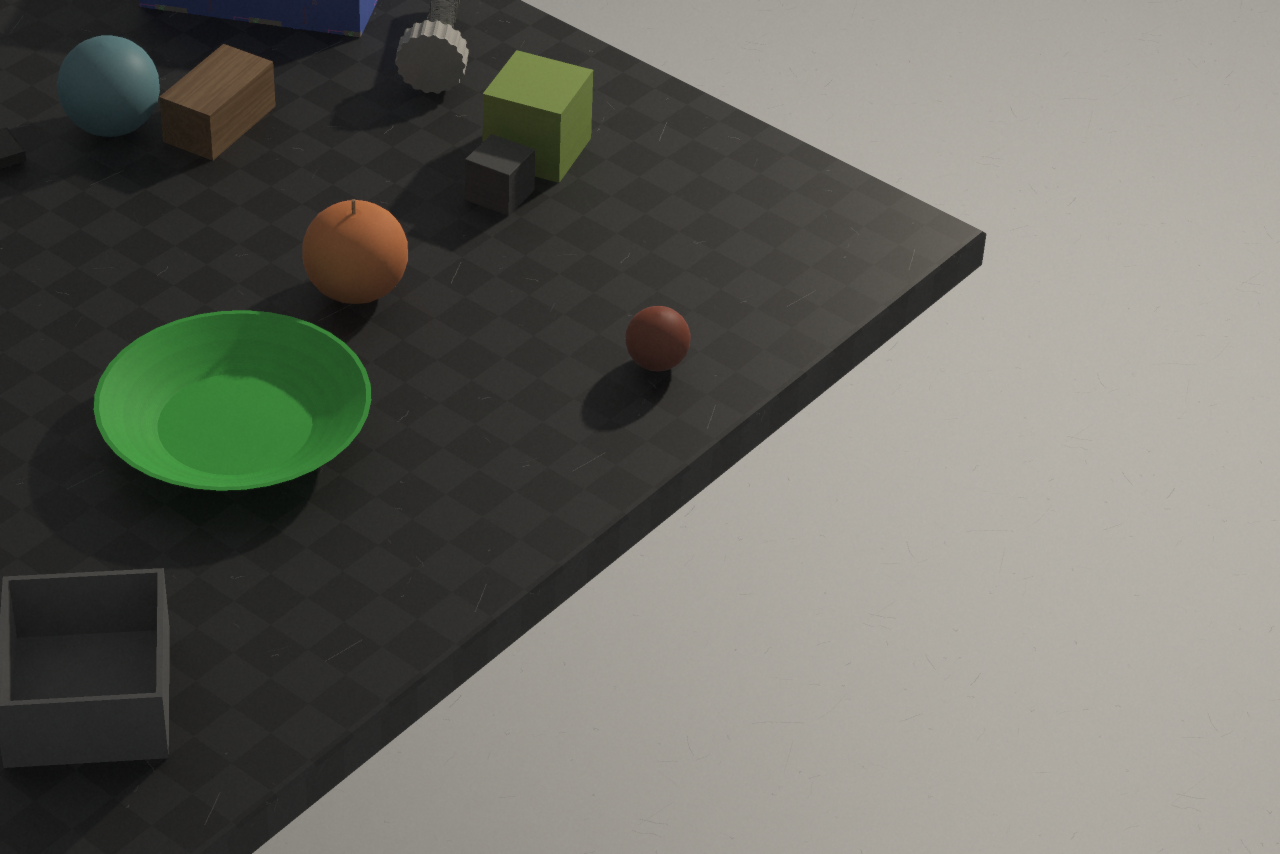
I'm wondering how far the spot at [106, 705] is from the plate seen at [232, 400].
1.0 feet
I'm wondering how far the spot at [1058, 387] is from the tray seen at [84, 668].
5.1 feet
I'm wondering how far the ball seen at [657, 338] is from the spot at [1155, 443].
4.0 feet
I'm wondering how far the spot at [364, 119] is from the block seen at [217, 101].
0.3 feet
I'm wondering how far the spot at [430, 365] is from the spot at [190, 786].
1.2 feet
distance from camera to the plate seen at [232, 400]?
5.7 feet
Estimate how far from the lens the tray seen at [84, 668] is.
5.2 feet
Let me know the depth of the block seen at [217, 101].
6.3 feet
